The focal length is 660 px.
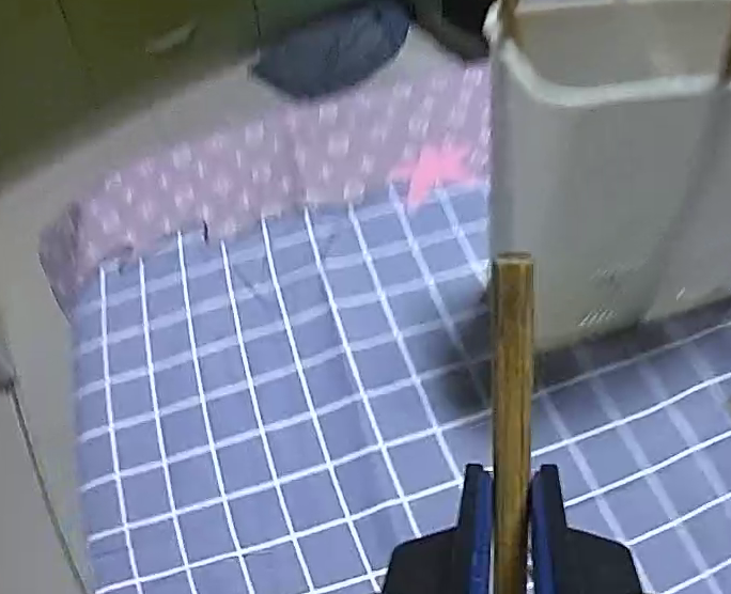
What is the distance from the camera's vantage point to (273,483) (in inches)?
11.48

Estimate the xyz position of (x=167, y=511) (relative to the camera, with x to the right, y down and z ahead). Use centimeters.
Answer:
(-9.7, 9.8, 29.0)

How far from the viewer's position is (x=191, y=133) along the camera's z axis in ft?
5.29

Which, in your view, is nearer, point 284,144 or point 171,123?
point 284,144

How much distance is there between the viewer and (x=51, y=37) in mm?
1366

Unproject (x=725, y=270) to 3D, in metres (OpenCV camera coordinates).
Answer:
(0.174, -0.014, 0.287)

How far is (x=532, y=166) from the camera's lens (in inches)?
8.41

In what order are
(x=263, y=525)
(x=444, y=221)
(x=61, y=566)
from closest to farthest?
(x=263, y=525) → (x=444, y=221) → (x=61, y=566)

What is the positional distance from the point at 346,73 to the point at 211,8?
407mm

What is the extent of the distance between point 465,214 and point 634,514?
191 mm

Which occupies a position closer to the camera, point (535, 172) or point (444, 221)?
point (535, 172)

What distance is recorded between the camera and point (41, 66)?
140.3 cm

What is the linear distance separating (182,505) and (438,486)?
121 millimetres

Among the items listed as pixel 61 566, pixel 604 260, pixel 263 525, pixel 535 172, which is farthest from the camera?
pixel 61 566

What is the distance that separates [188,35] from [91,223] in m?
1.36

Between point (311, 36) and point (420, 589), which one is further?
point (311, 36)

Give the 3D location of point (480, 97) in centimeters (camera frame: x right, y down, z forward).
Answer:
(7.5, -13.7, 43.2)

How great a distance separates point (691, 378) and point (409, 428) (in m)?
0.14

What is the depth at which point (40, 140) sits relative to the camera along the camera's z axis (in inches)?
61.01

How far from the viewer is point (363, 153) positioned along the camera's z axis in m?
0.41

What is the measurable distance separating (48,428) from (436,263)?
3.549 feet

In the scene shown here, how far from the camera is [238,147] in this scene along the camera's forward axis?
431mm

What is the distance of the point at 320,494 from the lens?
0.937 ft
